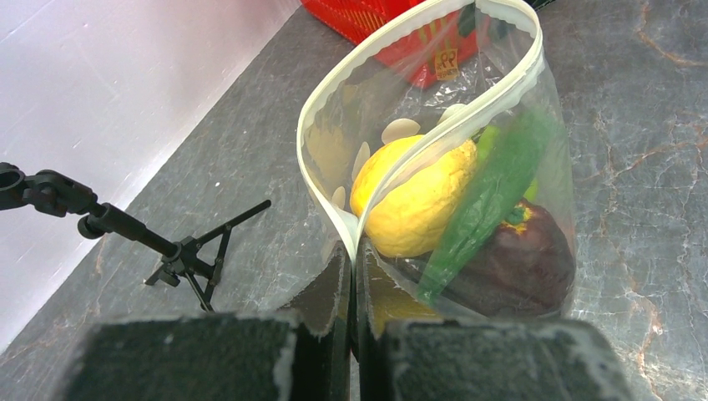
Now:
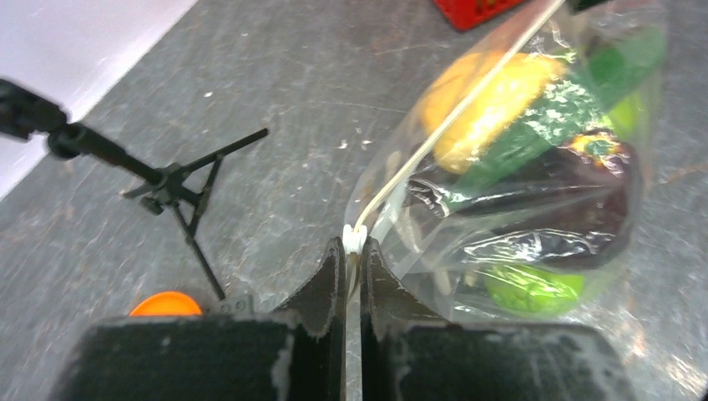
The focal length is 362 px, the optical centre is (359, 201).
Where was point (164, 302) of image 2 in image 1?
hidden
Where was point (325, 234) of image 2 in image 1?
hidden
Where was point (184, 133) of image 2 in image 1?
[198, 219]
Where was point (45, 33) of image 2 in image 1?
[83, 160]
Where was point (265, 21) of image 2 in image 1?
[260, 118]
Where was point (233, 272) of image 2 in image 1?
hidden
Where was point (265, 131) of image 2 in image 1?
[268, 202]
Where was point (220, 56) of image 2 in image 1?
[226, 152]
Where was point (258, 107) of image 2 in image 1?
[260, 185]
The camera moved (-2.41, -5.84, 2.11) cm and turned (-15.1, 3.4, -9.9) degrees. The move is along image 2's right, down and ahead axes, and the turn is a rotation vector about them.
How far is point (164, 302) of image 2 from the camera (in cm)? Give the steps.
Match in image 1: hidden, so can't triangulate
Depth by eye ~ 33.6 cm
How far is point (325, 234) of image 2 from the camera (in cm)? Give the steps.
Match in image 1: hidden, so can't triangulate
Depth by eye ~ 35.3 cm
